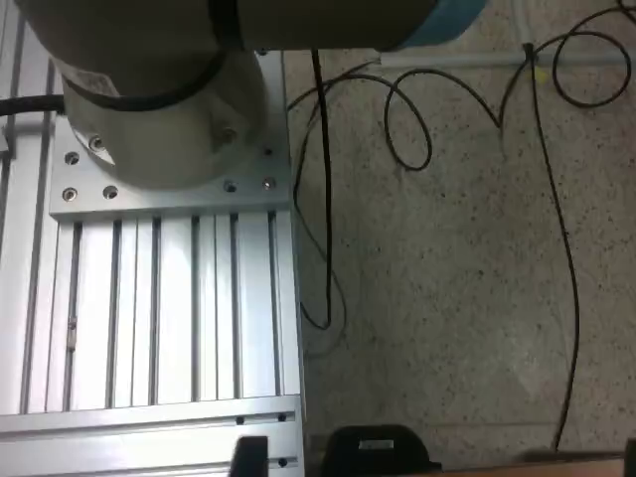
The spot at (215, 354) and the spot at (575, 141) differ in depth, and the closer of them is the spot at (215, 354).
The spot at (89, 370) and the spot at (420, 326) differ in depth, and the closer of them is the spot at (89, 370).
The spot at (228, 440) and the spot at (495, 241) differ in depth, and the closer of them is the spot at (228, 440).
The z-distance from the camera to the spot at (56, 140) is 0.470 meters.
